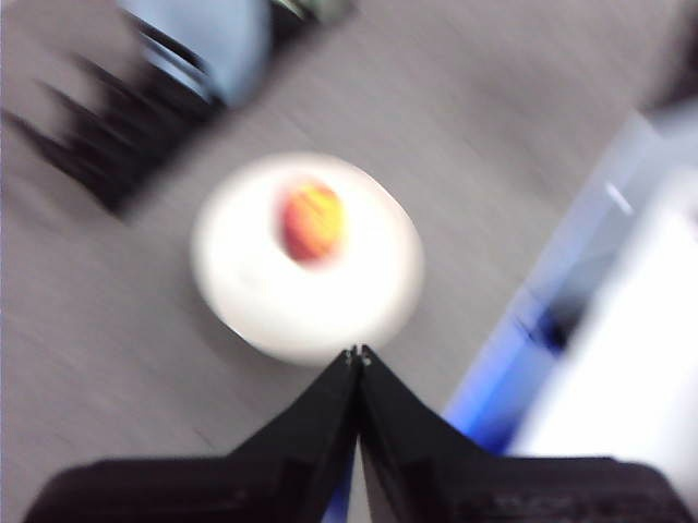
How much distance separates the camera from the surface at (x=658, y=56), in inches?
It's 23.5 inches away.
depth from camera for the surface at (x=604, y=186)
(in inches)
About 20.4 inches.
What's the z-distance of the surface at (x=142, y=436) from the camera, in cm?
It's roughly 42.1 centimetres from the lens.
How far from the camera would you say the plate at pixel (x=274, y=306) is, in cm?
That's 46.1 centimetres.
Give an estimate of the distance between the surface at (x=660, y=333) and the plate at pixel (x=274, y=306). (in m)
Straight line: 0.345 metres.
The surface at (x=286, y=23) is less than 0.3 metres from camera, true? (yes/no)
No.
